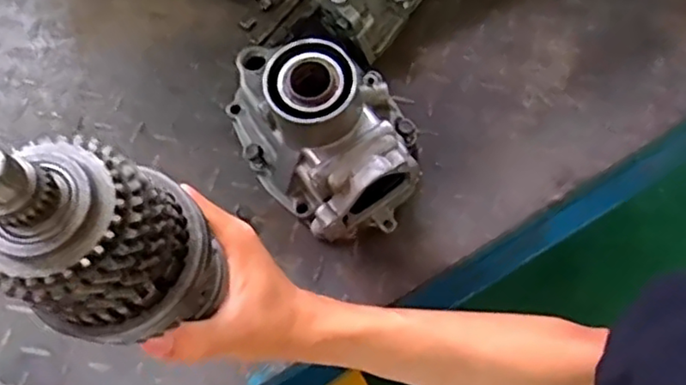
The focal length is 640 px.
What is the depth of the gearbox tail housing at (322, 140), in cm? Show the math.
Edges: (322, 38), (322, 240)
True size: about 15.9 cm
Apparent size = 240 - 38 = 202 px
Distance = focal length * true size / apparent size = 640 * 15.9 / 202 = 50.4 cm
